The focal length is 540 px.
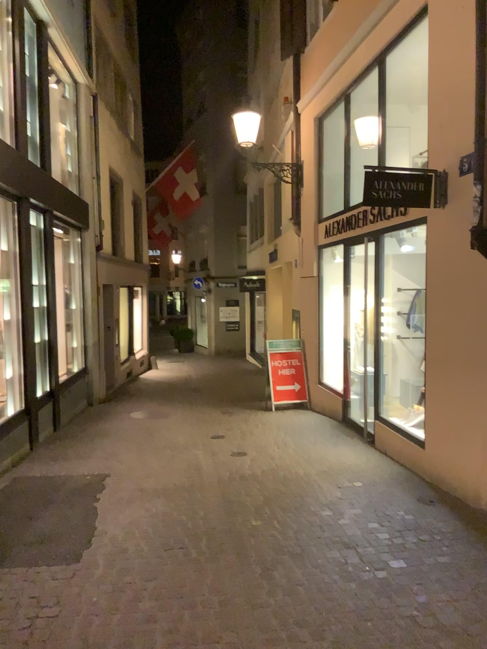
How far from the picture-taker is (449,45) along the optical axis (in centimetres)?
436

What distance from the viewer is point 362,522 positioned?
3996mm

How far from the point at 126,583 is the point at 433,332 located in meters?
3.19

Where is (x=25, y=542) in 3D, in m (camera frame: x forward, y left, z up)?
(3.73, 1.50, -1.56)

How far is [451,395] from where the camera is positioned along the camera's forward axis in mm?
4613

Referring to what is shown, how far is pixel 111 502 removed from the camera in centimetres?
451

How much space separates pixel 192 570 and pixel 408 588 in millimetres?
1275

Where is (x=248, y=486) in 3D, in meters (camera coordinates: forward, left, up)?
(4.90, -0.06, -1.54)

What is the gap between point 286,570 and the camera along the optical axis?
3293mm

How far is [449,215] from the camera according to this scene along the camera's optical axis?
14.9 ft

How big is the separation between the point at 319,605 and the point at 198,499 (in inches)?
74.0

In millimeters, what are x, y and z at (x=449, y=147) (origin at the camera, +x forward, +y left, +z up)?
(4453, -1705, 1407)

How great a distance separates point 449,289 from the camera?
4609 mm

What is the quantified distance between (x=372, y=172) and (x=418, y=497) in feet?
9.06

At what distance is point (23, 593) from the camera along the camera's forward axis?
10.0 ft

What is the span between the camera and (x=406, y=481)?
16.2 ft
